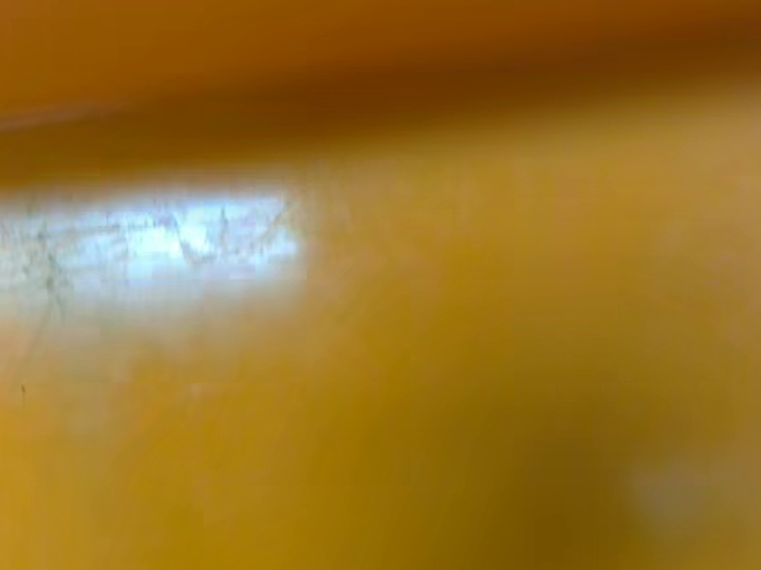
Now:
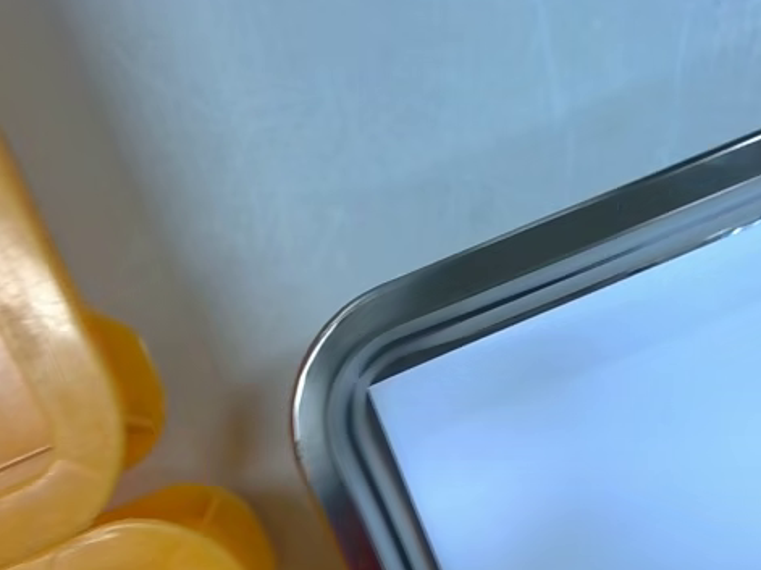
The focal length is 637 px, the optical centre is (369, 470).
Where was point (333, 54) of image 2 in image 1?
out of view
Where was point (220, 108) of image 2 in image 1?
out of view
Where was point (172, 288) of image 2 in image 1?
out of view
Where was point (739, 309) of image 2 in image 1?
out of view
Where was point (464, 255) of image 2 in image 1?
out of view
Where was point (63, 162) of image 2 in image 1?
out of view
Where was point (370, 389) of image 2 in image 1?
out of view
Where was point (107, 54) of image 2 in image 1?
out of view
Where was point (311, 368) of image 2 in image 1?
out of view
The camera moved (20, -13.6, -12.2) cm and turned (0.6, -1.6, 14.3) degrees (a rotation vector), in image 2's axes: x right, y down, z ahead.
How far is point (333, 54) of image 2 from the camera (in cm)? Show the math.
Same point in image 1: out of view, so can't triangulate
Depth by eye ≈ 18.4 cm
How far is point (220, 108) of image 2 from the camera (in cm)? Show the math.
Same point in image 1: out of view, so can't triangulate
Depth by eye ≈ 18.5 cm
